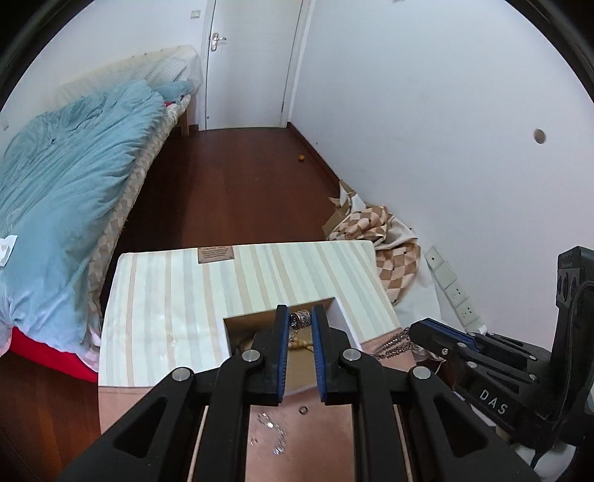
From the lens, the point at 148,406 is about 48 mm away.
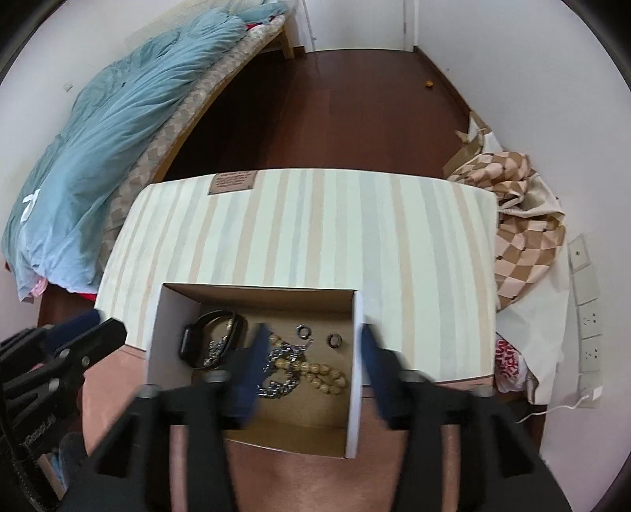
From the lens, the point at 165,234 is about 307 mm away.
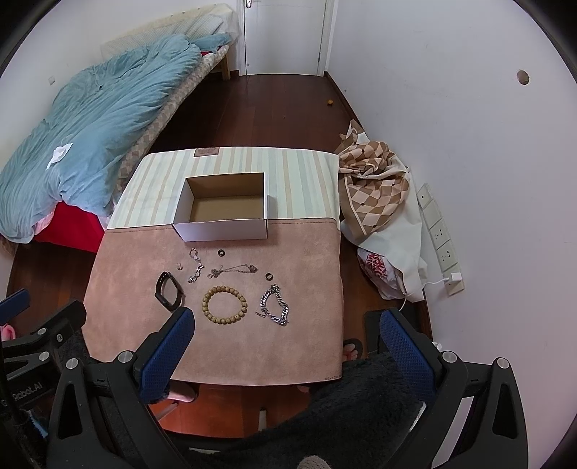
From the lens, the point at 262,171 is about 534 mm away.
